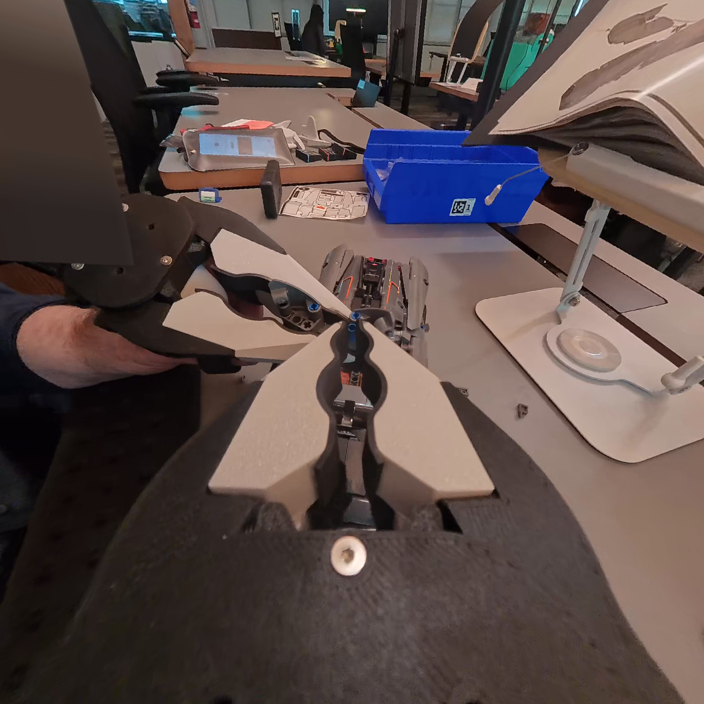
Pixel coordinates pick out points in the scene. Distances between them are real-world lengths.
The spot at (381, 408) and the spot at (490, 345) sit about 12 inches from each other.
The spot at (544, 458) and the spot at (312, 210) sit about 21 inches from each other.
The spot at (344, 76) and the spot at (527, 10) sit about 236 inches from each other.
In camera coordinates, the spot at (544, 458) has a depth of 10 inches.
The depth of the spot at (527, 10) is 187 inches.
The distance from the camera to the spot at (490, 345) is 13 inches.
